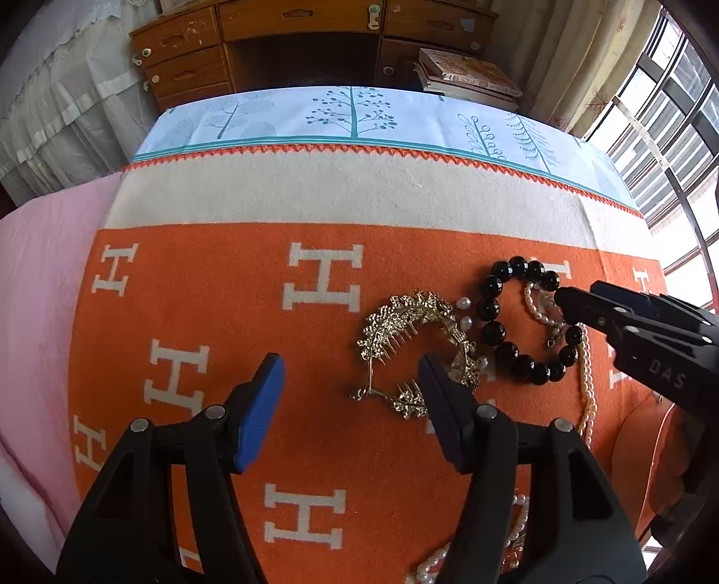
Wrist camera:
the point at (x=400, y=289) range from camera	6.1 inches.
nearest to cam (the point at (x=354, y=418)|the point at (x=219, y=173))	The point at (x=354, y=418).
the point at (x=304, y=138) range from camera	7.9 inches.
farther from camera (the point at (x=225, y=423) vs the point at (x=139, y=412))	The point at (x=139, y=412).
